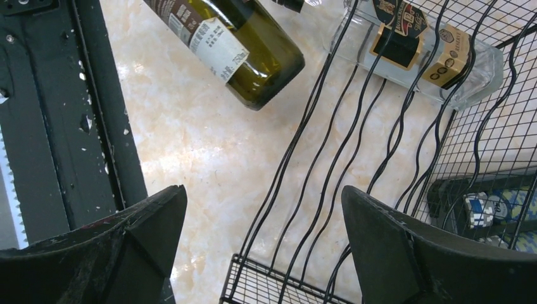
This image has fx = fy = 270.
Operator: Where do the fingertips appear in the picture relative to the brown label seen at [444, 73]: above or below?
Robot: below
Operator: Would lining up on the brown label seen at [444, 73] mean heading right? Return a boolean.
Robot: true
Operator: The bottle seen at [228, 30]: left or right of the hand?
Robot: left
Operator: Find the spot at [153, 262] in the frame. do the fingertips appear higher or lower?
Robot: higher
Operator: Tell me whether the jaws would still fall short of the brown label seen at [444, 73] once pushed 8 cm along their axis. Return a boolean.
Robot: true
